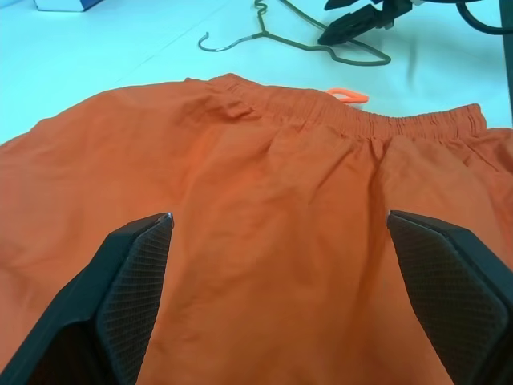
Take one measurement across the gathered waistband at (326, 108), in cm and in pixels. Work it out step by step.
Real span ≈ 17.7 cm
Opposite edges: (241, 98), (485, 129)
Span in the image = sqrt((485 - 241)^2 + (129 - 98)^2) = 246 px
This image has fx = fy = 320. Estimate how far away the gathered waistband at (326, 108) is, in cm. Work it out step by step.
Distance from the camera = focal length * real span / span in the image = 320 * 17.7 / 246 = 23.0 cm
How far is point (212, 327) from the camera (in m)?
0.150
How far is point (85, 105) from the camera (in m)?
0.242
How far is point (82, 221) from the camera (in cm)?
19.6
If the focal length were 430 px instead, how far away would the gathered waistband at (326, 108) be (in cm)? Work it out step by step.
Distance from the camera = focal length * real span / span in the image = 430 * 17.7 / 246 = 30.9 cm
